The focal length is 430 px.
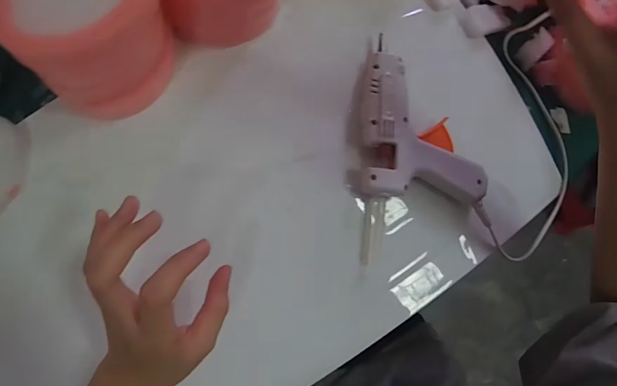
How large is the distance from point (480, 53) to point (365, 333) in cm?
29.0

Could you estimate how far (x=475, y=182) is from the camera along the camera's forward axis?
1.134ft

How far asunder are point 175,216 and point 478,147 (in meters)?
0.273

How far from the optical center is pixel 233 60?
340 millimetres

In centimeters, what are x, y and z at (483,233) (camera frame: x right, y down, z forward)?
(15.7, 3.4, 36.5)

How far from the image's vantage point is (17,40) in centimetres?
18.9

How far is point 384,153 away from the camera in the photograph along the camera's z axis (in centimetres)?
33.8

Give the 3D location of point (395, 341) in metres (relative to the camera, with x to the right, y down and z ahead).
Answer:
(0.101, 0.168, 0.468)

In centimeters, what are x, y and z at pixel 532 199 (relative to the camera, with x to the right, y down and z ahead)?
(22.3, 0.3, 38.9)

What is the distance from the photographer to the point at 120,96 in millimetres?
273

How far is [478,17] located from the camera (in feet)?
1.300

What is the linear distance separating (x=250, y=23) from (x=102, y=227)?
20.5 cm

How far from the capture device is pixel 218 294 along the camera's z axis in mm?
254

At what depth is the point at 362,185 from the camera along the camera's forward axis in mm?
334

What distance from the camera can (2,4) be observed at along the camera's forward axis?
18.4 centimetres
